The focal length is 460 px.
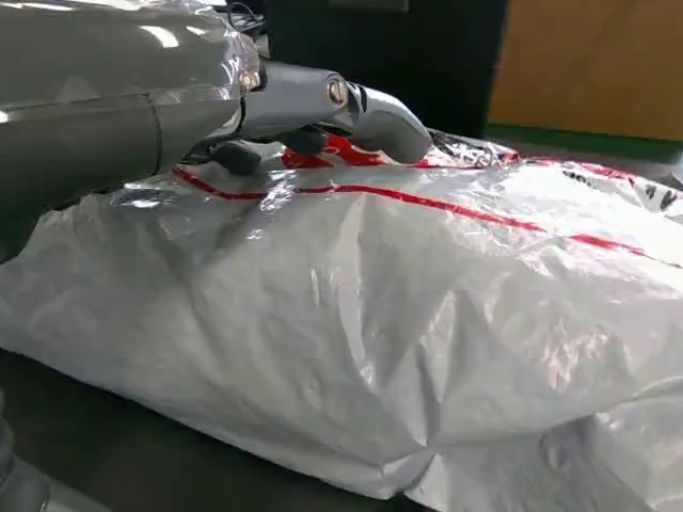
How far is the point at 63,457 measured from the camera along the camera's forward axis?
14.9cm

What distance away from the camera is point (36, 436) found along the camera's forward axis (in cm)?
15.5

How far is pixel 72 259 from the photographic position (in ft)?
0.481

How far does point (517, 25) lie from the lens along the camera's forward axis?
1.179 ft

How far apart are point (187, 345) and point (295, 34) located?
0.235 meters

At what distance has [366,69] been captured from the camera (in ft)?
0.941

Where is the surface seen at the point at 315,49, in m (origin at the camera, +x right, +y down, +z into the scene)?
(-0.017, -0.133, 0.294)

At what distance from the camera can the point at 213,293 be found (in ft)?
0.419

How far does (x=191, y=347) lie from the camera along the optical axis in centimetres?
13.0

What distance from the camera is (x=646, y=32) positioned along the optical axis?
0.339m

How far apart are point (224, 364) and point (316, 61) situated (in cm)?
23.3

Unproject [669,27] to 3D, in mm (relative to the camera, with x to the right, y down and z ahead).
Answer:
(230, -161, 333)

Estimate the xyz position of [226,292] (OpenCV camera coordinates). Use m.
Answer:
(-0.032, 0.010, 0.127)

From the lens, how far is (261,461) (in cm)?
15.0
